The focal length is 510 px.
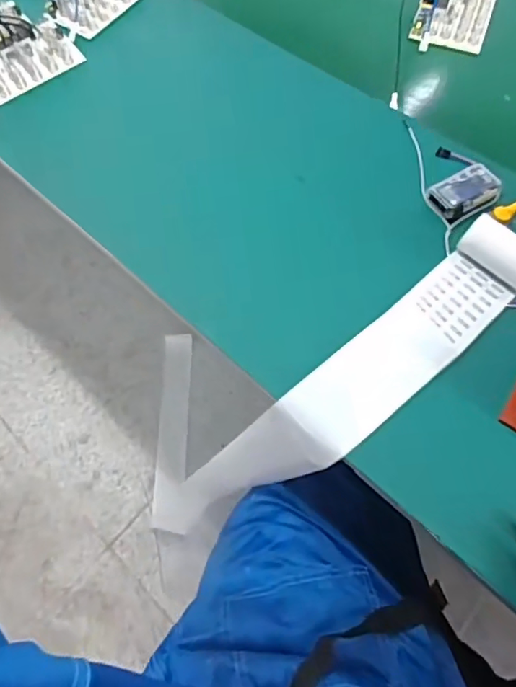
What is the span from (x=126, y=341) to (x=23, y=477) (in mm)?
376

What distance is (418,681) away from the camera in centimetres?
50.1

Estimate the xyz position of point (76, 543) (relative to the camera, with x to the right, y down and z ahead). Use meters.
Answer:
(-0.381, 0.408, 1.088)

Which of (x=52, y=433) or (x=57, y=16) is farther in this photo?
(x=52, y=433)

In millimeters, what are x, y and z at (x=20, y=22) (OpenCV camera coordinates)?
(-301, -407, 580)

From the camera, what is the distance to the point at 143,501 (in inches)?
44.11

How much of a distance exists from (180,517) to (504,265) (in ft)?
2.829

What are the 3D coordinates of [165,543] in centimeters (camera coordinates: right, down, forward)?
(-19.4, 40.4, 109.3)

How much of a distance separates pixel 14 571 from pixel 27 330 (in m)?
0.533

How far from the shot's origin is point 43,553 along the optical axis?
107.9 cm

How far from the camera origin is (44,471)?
1.141m

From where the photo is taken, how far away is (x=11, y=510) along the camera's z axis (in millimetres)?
1111

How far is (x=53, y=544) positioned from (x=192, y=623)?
64.1 cm

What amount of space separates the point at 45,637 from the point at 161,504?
0.313 metres

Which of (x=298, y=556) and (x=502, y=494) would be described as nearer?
(x=502, y=494)

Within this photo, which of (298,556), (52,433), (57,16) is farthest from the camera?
(52,433)

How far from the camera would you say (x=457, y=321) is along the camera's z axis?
0.458 meters

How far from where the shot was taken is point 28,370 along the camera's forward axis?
1217 millimetres

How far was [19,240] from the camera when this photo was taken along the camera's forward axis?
51.18 inches

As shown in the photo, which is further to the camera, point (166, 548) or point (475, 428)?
point (166, 548)

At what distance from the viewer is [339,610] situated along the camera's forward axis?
53.6 centimetres

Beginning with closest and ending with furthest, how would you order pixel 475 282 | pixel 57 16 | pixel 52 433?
1. pixel 475 282
2. pixel 57 16
3. pixel 52 433

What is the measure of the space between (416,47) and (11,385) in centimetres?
109.0
